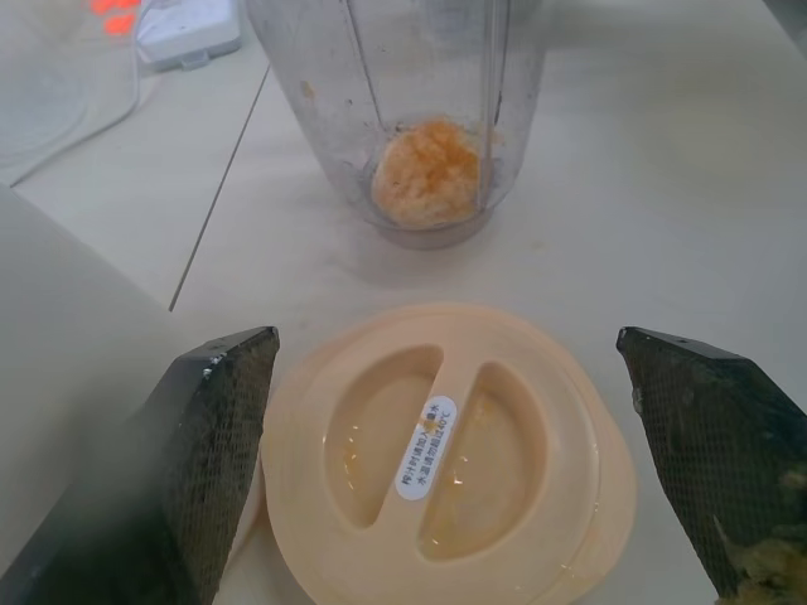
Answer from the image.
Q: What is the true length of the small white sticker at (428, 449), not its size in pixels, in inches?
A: close to 1.5 inches
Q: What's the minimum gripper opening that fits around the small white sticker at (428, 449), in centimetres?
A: Approximately 1.2 centimetres.
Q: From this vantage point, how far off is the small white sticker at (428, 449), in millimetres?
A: 170 millimetres or so.
